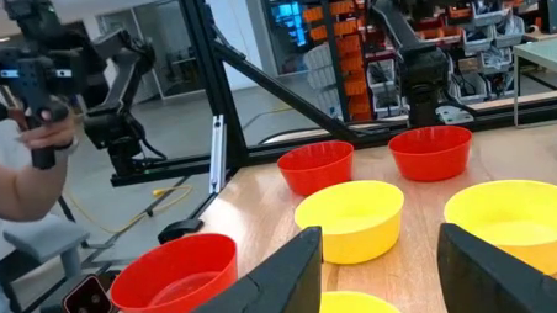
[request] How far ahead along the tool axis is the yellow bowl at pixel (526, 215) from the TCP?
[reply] 26.8 centimeters.
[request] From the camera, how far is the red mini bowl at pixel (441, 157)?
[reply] 52.7 centimeters.
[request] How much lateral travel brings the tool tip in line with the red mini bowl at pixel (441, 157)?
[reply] Right 12.6 centimeters.
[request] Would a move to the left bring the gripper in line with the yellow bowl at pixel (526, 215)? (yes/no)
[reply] No.
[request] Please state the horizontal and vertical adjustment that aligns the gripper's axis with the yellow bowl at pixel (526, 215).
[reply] Right 18.1 centimeters and down 12.7 centimeters.
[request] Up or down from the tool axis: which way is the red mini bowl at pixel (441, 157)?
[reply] Down.
